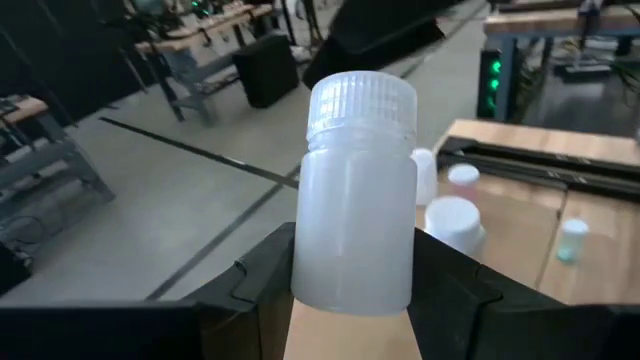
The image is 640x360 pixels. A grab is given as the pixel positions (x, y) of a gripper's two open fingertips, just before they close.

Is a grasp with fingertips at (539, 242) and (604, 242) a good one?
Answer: Yes

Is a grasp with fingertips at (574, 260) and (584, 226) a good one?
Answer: Yes

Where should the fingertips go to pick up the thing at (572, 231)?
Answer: [[551, 248], [590, 234]]

